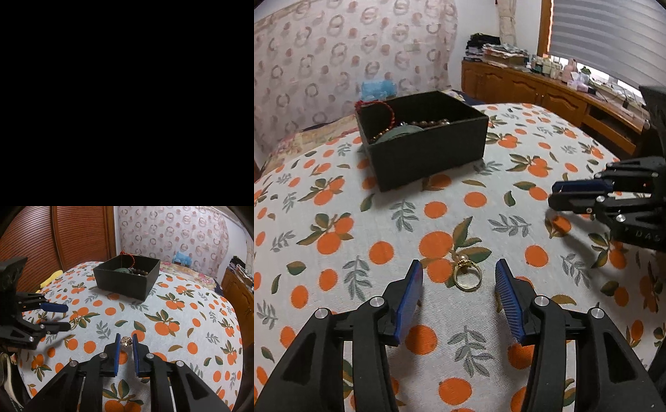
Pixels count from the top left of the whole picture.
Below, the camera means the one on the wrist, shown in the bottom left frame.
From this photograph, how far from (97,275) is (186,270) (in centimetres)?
123.1

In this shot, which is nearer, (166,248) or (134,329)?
(134,329)

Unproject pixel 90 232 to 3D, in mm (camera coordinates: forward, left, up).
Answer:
(765, 410, 910)

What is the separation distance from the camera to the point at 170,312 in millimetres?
177

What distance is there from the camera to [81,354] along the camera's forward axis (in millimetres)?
130

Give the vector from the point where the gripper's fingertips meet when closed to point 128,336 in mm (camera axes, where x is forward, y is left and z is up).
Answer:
(20, -2, 0)

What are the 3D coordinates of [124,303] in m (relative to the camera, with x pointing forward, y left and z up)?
(0.199, 0.004, 0.019)

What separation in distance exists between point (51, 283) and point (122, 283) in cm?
34.8

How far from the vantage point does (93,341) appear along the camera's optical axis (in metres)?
0.145

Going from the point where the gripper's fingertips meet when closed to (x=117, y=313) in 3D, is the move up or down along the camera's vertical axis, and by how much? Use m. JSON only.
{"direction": "up", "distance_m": 0.035}

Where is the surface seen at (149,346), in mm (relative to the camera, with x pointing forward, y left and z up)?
(136, -33, -49)

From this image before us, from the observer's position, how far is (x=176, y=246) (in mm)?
1380

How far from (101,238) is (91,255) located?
11.10 inches

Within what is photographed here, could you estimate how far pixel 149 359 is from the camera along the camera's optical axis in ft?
0.243

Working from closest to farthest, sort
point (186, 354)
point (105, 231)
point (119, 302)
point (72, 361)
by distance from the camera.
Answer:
1. point (72, 361)
2. point (186, 354)
3. point (119, 302)
4. point (105, 231)

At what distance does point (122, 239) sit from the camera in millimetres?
1770

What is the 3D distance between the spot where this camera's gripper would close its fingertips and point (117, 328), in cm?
3.6

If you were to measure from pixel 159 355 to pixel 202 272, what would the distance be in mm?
2109

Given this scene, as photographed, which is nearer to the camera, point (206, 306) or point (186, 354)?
point (186, 354)

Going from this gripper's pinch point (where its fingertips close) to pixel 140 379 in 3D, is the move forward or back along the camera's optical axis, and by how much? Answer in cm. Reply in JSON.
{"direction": "back", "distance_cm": 2.4}

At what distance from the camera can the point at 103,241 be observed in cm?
100.1

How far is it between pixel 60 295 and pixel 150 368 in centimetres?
29.2

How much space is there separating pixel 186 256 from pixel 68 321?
6.893ft

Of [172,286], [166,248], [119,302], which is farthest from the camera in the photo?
[166,248]

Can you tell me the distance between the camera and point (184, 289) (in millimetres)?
229

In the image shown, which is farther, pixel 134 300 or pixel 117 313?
pixel 134 300

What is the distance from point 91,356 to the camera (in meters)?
0.128
